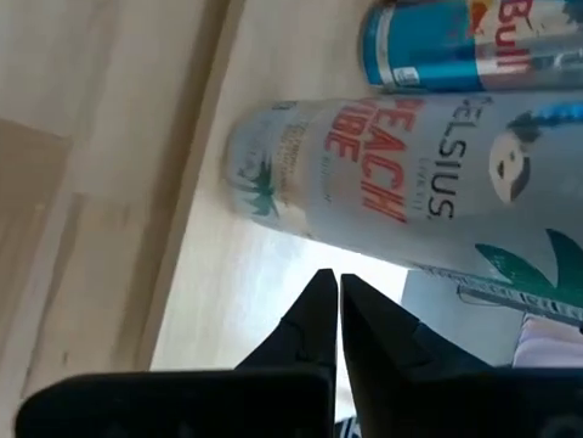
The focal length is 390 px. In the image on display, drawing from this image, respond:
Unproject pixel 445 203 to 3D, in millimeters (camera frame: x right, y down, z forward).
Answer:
(41, -4, 102)

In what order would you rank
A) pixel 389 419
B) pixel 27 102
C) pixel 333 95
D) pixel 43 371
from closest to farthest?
pixel 389 419 → pixel 27 102 → pixel 43 371 → pixel 333 95

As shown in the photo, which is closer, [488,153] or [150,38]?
[488,153]

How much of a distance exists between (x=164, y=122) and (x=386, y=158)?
0.126 metres

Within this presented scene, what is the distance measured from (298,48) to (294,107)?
0.046 metres

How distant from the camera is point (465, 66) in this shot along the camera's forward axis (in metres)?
0.177

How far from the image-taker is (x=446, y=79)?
0.189 m

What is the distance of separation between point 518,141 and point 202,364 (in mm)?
158

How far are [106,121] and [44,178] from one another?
0.035 m

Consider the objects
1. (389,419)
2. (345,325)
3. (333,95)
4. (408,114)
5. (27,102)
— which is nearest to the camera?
(389,419)

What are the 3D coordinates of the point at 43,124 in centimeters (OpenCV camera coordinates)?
(-10.0, -3.8, 16.2)

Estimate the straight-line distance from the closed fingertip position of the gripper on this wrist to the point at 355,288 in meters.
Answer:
0.019

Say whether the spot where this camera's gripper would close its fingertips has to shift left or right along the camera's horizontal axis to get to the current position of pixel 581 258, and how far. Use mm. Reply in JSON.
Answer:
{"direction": "right", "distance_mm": 49}

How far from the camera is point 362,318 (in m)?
0.077

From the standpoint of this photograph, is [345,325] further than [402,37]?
No

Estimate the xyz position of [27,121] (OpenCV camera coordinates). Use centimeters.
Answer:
(-10.4, -3.9, 15.8)

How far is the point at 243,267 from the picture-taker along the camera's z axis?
19.1 cm

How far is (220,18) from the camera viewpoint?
0.671ft

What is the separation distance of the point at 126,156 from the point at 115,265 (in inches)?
2.09

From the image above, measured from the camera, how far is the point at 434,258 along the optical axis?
0.111m

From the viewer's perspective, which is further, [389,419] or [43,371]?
[43,371]

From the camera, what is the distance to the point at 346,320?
0.291 ft

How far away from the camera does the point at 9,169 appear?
0.157 metres

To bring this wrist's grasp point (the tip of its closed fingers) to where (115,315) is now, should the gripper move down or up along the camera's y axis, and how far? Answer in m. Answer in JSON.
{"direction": "down", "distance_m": 0.030}

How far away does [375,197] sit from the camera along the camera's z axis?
115mm

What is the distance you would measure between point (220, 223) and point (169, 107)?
0.216ft

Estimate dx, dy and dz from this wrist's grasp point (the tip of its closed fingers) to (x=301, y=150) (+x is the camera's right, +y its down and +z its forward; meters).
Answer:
(-0.012, -0.042, 0.029)
